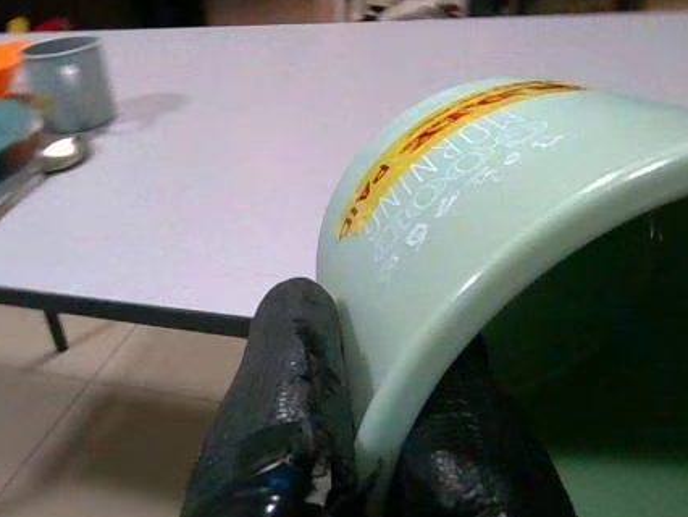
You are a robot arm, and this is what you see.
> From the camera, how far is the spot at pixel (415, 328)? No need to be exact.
0.07 meters.
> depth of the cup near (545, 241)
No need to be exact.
0.06 meters.
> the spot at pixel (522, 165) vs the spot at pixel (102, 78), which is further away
The spot at pixel (102, 78).
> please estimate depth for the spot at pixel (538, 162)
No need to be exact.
0.08 meters.
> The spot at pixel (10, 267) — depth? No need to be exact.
0.41 meters.
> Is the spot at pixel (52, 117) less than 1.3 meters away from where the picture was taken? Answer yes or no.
Yes.
